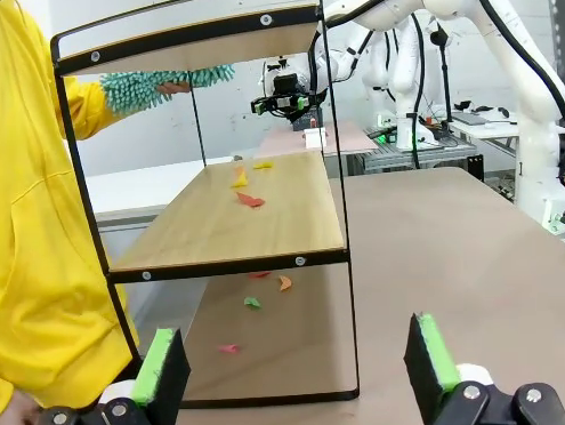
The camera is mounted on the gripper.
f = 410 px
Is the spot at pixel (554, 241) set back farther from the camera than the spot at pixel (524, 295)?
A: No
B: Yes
B
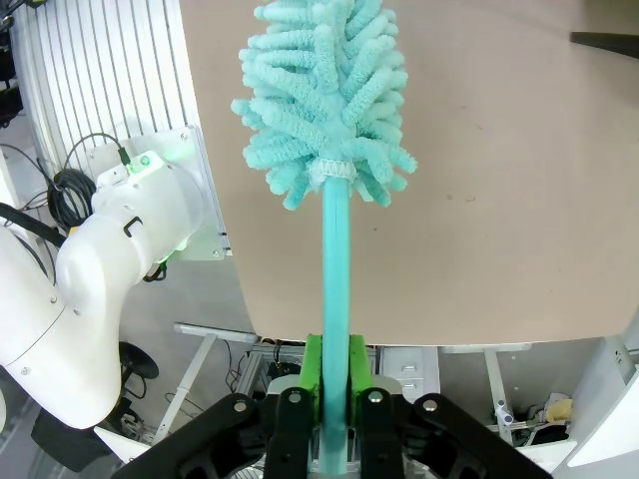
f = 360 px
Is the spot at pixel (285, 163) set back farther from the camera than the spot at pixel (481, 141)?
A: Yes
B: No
B
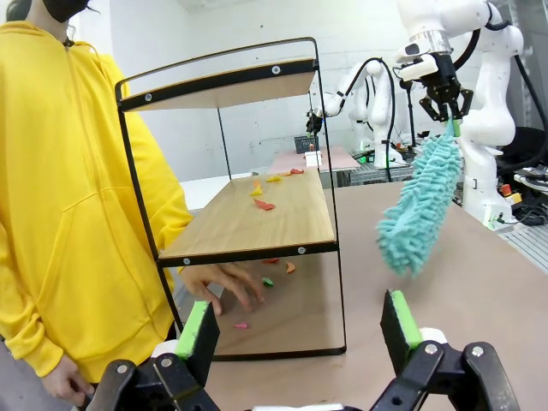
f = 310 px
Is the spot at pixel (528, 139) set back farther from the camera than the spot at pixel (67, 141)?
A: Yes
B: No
A
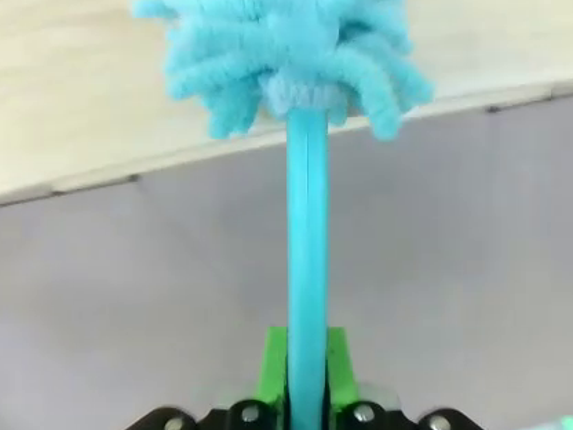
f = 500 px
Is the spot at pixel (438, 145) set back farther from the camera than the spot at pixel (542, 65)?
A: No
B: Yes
B
